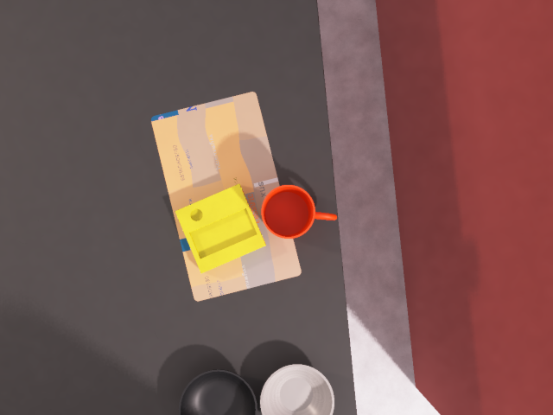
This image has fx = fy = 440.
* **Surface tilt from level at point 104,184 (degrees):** 0°
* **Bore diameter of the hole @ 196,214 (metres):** 0.022 m
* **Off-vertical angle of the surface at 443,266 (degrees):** 0°
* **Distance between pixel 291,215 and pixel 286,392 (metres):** 0.318 m
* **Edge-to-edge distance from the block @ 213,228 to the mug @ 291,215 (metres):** 0.014 m
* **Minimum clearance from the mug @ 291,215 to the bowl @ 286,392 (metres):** 0.217 m
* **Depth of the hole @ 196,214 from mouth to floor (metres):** 0.009 m
